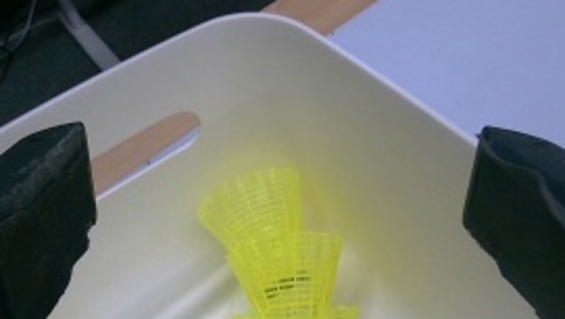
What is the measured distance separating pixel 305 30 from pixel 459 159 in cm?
7.9

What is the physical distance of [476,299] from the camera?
19.7 cm

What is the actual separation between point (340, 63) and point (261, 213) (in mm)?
101

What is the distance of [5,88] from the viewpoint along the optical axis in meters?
1.44

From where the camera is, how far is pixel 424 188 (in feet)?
0.59

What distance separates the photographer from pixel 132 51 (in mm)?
1473

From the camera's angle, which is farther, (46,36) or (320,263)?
(46,36)

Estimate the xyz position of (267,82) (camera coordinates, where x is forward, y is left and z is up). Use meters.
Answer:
(0.222, 0.008, 0.038)

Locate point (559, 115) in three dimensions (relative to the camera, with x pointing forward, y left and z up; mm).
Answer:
(336, -196, 31)

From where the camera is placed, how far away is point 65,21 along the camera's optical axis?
1566 mm

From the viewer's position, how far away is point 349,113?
7.63 inches

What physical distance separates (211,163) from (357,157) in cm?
8.1

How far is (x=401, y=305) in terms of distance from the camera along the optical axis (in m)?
0.25

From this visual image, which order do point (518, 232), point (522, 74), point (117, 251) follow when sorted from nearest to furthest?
point (518, 232)
point (117, 251)
point (522, 74)

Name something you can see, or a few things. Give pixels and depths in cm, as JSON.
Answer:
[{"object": "white bin", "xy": [388, 144], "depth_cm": 18.3}]

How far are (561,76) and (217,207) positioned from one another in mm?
284

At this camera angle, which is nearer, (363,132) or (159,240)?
(363,132)

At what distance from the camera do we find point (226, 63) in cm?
21.3
